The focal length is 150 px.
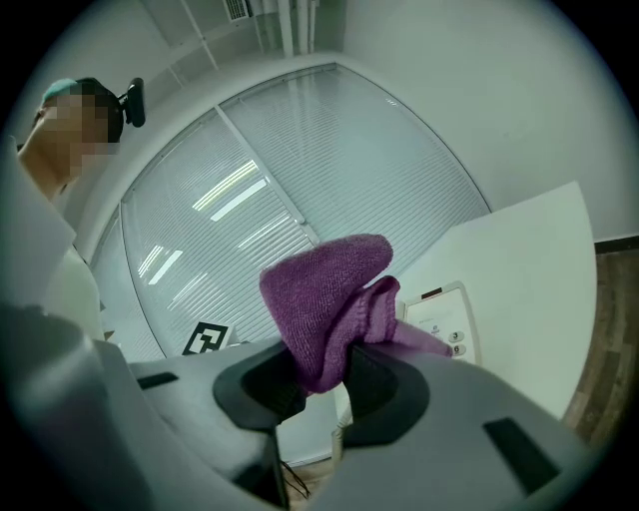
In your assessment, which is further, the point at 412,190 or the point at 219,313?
the point at 412,190

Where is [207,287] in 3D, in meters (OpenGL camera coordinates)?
(-0.528, -0.151, -0.600)

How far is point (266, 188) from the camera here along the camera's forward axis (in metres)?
0.659

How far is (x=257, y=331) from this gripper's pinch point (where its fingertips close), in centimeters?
62.0

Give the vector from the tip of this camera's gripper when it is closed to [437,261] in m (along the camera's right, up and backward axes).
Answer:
(0.446, 0.029, -0.372)

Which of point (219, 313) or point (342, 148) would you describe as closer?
point (219, 313)

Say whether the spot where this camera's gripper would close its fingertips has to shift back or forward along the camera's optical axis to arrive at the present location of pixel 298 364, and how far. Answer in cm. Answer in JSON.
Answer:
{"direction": "back", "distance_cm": 3.3}

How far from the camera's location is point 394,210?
25.96 inches

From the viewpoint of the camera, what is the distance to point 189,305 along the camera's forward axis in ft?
1.925

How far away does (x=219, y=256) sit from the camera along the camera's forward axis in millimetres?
618

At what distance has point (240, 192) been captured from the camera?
0.654 metres

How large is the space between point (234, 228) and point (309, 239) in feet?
1.172

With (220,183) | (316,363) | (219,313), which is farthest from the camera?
(220,183)

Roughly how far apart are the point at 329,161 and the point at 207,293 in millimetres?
874

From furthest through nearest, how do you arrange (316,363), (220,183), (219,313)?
(220,183)
(219,313)
(316,363)

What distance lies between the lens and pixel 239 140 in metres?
0.655

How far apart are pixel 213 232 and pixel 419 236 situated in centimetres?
99.5

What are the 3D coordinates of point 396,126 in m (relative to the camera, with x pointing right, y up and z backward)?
(0.477, 0.805, -0.703)

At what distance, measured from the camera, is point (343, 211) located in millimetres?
658

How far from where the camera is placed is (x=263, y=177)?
66.5 centimetres

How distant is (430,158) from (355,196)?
0.585 metres

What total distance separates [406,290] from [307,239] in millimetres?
440

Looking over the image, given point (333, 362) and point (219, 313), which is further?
point (219, 313)

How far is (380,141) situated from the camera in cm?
69.1

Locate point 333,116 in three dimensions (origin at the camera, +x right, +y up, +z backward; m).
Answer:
(0.083, 0.832, -0.705)

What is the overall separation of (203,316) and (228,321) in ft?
0.472

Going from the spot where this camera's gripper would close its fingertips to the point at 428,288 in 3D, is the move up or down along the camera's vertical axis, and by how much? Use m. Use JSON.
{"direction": "down", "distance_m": 0.045}
